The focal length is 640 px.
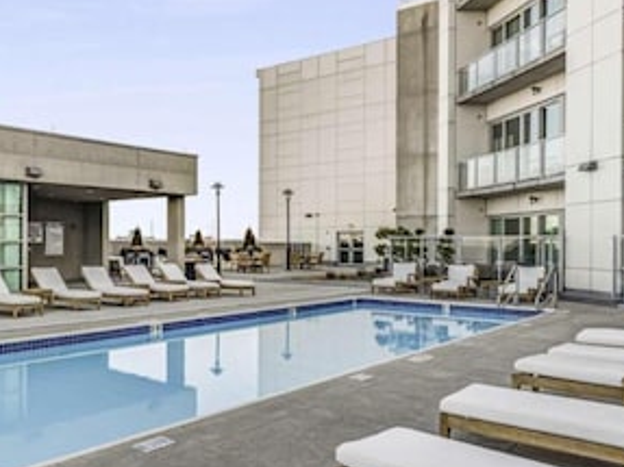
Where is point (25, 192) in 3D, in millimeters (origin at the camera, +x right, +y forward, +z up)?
(-6665, 14010, 977)

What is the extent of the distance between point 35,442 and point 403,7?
27.6 meters

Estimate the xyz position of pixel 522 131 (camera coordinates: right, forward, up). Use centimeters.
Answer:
(536, 1887, 270)

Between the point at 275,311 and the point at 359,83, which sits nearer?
the point at 275,311

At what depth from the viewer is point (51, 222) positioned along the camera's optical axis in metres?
17.6

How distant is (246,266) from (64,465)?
2177 centimetres

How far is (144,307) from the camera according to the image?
1230cm

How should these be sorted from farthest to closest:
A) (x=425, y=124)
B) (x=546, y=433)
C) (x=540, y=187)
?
(x=425, y=124), (x=540, y=187), (x=546, y=433)

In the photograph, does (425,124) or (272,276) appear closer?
(272,276)

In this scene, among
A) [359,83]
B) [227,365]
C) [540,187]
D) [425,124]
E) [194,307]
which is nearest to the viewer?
[227,365]

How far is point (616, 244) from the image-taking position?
45.8ft

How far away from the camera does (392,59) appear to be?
33.8 meters

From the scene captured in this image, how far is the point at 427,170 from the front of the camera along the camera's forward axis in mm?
27898

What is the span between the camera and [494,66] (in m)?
18.7

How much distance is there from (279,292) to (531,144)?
705cm

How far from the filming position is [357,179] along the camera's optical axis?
1338 inches

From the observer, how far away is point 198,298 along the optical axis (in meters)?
14.2

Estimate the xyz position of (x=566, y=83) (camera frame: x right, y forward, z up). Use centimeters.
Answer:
(539, 1591, 330)

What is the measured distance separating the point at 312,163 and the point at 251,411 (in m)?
30.9

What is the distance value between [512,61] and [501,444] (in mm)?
15038

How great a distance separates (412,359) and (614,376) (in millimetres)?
2480

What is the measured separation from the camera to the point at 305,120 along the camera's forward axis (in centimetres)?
3602
